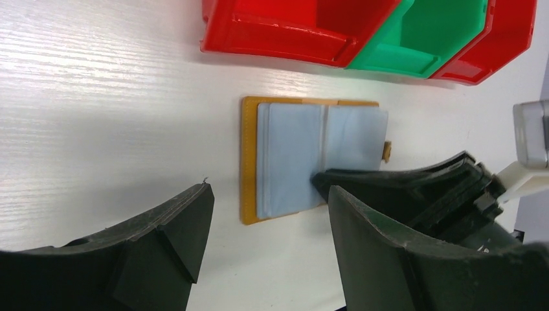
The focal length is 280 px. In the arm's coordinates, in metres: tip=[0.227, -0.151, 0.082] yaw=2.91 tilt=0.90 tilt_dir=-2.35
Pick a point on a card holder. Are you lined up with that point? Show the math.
Card holder: pixel (315, 137)
Going straight down, the gripper lands at: (218, 168)
Gap right in the image ≈ 0.088 m
Gap up in the image ≈ 0.020 m
Image right, in the arm's axes = (cos(yaw), sin(yaw)) = (cos(2.91), sin(2.91)) = (-0.973, 0.230)
Image up, in the arm's axes = (-sin(yaw), cos(yaw)) = (-0.230, -0.973)
Move = gap right × image right + gap up × image up = 0.088 × (-0.973, 0.230) + 0.020 × (-0.230, -0.973) = (-0.090, 0.001) m
New position = tip + move = (0.227, -0.151) + (-0.090, 0.001) = (0.137, -0.150) m
Distance to move = √((-0.090)² + 0.001²) = 0.090 m
Lined up (within 0.02 m)? 0.090 ≥ 0.02, so no
